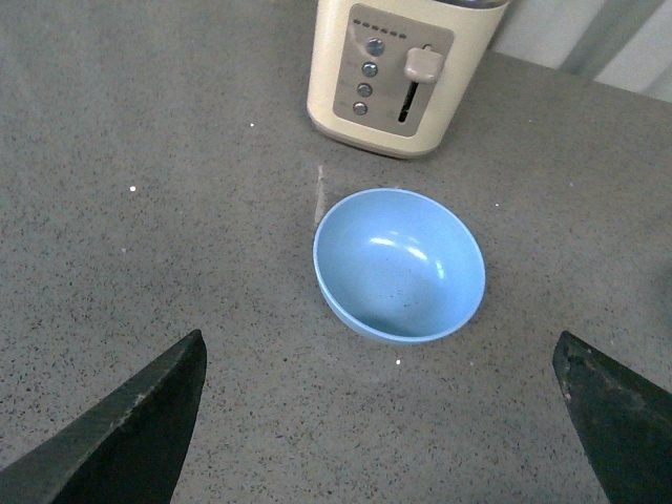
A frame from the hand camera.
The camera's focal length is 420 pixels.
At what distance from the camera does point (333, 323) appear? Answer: It's 0.342 m away.
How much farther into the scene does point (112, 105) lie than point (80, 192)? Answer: Looks like 0.066 m.
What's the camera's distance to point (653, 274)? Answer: Point (653, 274) sits about 0.419 m away.
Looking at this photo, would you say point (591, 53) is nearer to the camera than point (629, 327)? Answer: nope
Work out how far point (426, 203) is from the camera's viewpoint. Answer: 0.356 m or so.
